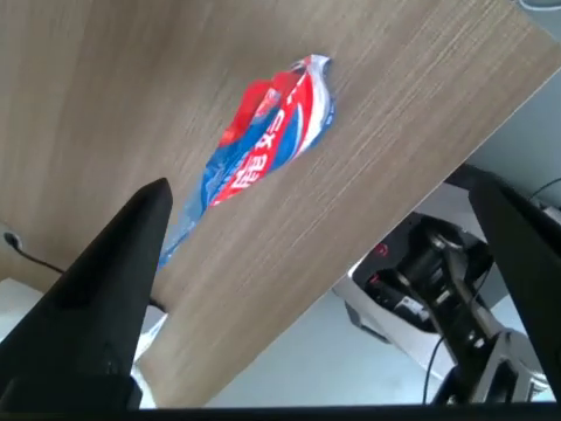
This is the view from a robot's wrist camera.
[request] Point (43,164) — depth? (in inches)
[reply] ~17.8 inches
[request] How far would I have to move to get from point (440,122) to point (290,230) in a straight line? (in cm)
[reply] ~17.1 centimeters
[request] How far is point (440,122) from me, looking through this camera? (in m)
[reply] ~0.302 meters
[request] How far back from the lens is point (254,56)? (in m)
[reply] ~0.322 meters
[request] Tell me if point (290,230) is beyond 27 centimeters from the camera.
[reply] yes
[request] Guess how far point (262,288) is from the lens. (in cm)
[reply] ~43.0 centimeters
